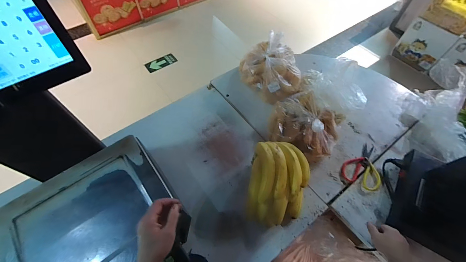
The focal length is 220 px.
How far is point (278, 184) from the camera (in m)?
0.59
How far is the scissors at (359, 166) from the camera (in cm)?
75.2
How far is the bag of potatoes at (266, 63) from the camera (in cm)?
87.7
